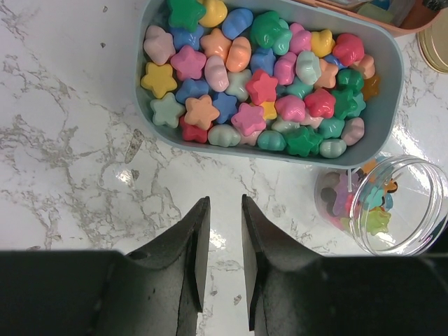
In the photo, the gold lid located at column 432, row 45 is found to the right of the gripper.
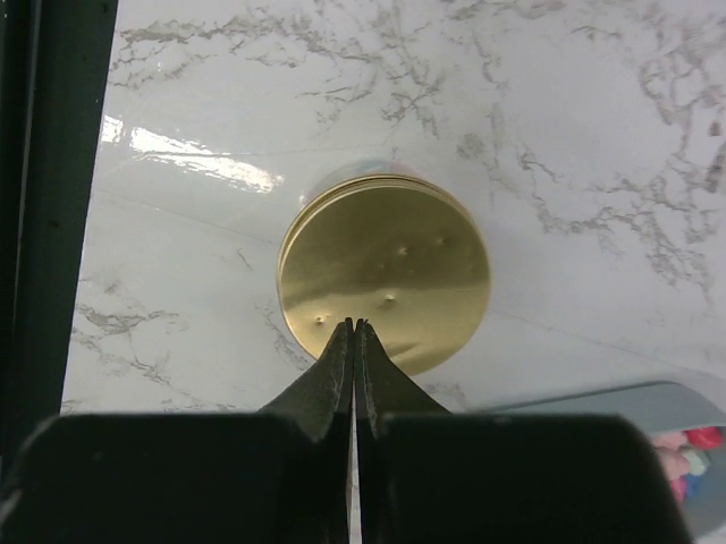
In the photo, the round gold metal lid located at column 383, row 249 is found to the right of the gripper.
